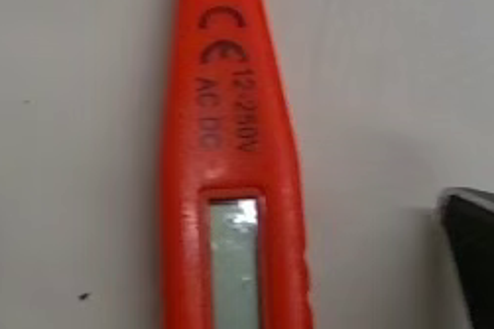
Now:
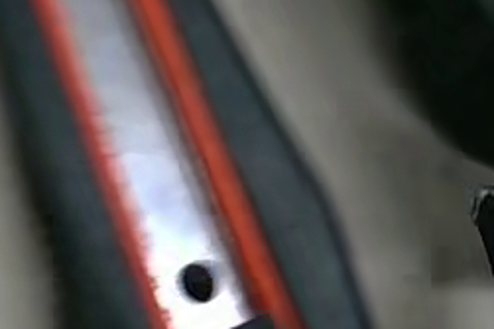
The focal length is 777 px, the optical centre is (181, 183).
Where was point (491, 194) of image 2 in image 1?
on the gripper
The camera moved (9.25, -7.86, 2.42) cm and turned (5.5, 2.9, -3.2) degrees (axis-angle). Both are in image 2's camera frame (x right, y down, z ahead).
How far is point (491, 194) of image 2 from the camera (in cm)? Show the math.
Match in image 1: it moves with the camera, so can't triangulate
Depth ≈ 9.6 cm
